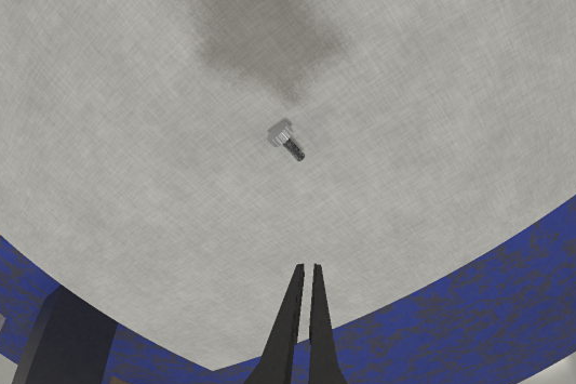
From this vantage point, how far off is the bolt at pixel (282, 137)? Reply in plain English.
Roughly 25.5cm from the viewpoint.
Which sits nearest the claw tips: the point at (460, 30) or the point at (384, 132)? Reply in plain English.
The point at (384, 132) is closer.
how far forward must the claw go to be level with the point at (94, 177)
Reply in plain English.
Roughly 13.5cm.
